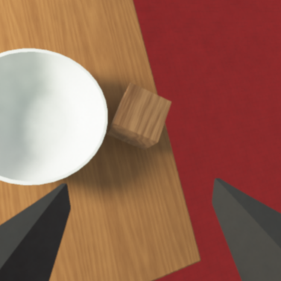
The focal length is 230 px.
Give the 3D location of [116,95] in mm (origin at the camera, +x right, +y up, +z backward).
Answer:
(-31, 59, -296)

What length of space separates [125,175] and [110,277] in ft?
0.369

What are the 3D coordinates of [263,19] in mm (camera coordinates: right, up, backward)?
(963, 945, -1750)

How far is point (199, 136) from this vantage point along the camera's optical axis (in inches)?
54.46

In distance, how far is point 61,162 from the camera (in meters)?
0.248

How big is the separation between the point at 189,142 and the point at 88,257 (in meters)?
1.168

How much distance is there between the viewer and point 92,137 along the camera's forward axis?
0.253 m

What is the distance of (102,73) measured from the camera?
0.297 metres

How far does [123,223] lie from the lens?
266 millimetres

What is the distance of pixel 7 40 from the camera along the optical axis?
273 millimetres

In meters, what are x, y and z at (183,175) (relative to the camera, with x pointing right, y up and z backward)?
(0.250, -0.196, -1.305)

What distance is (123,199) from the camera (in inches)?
10.70

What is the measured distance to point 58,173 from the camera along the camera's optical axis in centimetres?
23.1

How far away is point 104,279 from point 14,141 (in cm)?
17.8

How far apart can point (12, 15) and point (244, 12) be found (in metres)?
1.900

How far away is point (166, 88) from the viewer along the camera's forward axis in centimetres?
138.8
